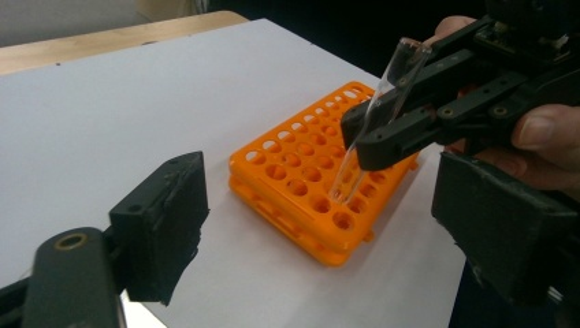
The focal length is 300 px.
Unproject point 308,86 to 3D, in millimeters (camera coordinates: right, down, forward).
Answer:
(28, -120, 459)

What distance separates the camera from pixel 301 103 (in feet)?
1.386

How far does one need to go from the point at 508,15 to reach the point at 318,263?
21.1 centimetres

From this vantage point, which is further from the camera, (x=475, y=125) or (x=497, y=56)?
(x=497, y=56)

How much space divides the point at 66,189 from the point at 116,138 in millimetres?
71

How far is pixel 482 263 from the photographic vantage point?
0.249 feet

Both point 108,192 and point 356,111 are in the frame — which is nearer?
point 356,111

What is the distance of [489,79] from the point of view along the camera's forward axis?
172 millimetres

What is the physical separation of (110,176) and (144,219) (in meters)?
0.237

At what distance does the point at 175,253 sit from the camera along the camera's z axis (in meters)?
0.080

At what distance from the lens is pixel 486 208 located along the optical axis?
74mm

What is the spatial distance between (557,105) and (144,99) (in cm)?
37.1

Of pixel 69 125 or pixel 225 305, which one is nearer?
pixel 225 305

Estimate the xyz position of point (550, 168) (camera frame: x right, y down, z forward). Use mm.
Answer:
(146, 3, 165)

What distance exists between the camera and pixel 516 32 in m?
0.164

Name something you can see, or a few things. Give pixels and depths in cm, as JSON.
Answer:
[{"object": "orange rack", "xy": [301, 198], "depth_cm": 23.3}]

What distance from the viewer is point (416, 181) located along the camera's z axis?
0.357 m

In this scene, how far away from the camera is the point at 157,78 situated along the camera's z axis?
1.272 ft
